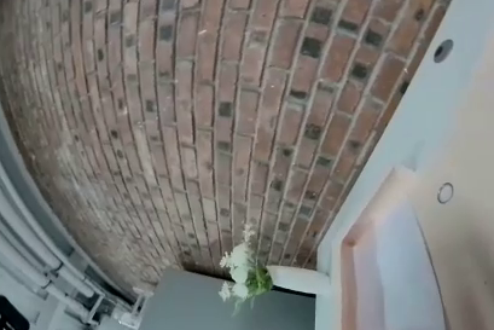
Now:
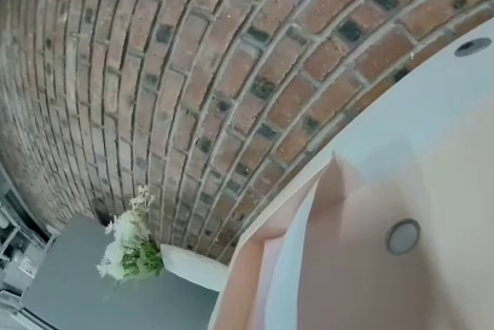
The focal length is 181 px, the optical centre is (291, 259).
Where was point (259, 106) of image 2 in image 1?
[313, 145]
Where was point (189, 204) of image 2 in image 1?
[269, 236]
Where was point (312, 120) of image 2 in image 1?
[354, 142]
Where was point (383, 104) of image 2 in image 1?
[401, 115]
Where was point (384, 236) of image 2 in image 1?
[436, 197]
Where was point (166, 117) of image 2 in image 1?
[242, 172]
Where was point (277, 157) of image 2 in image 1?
[335, 178]
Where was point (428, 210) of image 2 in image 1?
[453, 176]
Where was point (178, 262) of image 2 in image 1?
[283, 277]
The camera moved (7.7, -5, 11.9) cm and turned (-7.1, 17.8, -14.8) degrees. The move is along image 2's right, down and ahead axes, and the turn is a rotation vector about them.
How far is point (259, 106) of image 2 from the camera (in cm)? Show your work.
Same point in image 1: (313, 145)
Lens distortion: too large to triangulate
Depth by eye ≈ 29.9 cm
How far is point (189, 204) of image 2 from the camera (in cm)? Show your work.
Same point in image 1: (269, 236)
Lens distortion: too large to triangulate
Depth by eye ≈ 56.8 cm
